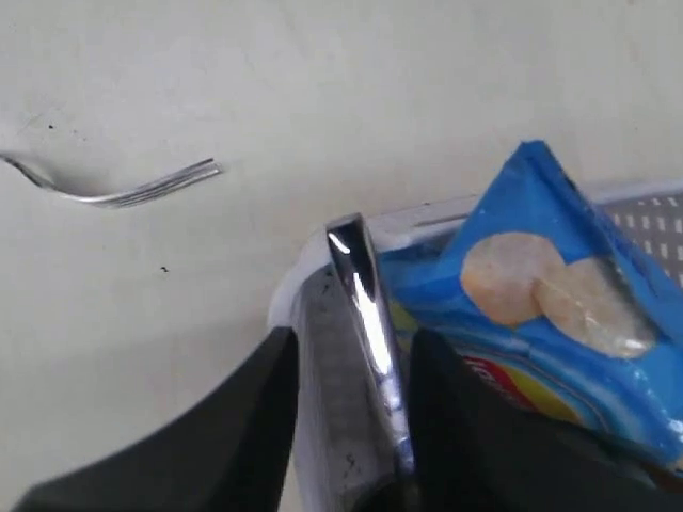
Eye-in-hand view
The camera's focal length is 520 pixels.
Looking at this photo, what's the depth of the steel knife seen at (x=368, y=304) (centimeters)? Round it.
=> 12 centimeters.
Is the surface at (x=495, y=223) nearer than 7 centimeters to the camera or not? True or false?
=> False.
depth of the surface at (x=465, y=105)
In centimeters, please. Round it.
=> 22 centimeters from the camera.
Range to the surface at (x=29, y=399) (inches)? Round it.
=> 8 inches, roughly.
